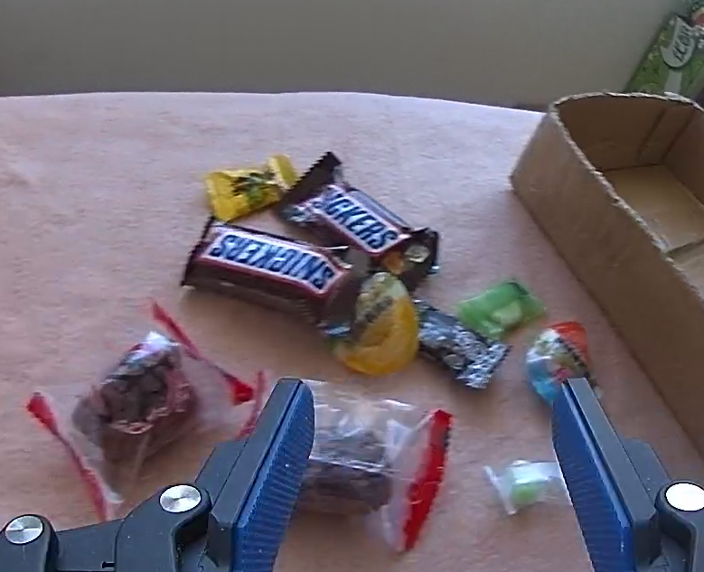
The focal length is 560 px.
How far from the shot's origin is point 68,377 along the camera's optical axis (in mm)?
200

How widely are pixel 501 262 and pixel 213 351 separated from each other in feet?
0.499

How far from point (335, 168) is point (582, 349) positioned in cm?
14.8

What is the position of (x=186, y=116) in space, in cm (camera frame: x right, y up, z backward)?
(-9.8, 9.6, -30.3)

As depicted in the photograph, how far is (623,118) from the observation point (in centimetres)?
31.9

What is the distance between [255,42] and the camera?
68.3 cm

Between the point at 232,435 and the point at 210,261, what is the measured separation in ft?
0.235

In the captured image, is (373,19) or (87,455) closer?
(87,455)

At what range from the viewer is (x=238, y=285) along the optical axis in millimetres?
228

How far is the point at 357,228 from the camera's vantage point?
25.1 centimetres

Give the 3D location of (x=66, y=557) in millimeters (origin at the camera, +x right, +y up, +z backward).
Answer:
(-46, -42, -71)

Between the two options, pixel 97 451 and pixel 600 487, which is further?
pixel 97 451

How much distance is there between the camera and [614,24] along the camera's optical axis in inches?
30.12

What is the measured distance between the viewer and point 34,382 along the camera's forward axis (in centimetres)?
19.4

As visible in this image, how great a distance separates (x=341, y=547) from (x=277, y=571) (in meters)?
0.024

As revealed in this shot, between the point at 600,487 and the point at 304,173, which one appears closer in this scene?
the point at 600,487

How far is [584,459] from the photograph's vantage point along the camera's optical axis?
8.9 cm

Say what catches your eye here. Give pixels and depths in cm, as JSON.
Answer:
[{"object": "yellow packet", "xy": [250, 186], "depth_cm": 27.0}, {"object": "green candy", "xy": [500, 305], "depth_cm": 25.8}]
